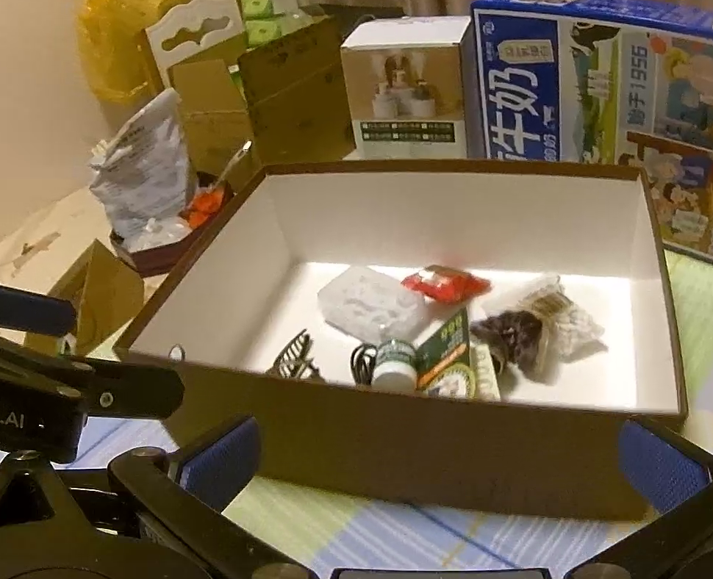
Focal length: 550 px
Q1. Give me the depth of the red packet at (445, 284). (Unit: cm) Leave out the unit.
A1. 44.6

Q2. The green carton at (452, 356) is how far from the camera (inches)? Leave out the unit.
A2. 14.4

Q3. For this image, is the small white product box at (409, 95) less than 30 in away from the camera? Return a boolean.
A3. true

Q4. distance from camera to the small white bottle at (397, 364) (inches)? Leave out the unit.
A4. 15.0

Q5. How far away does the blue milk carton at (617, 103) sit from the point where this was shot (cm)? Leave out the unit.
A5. 42.3

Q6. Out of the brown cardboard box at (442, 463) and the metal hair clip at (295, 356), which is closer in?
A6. brown cardboard box

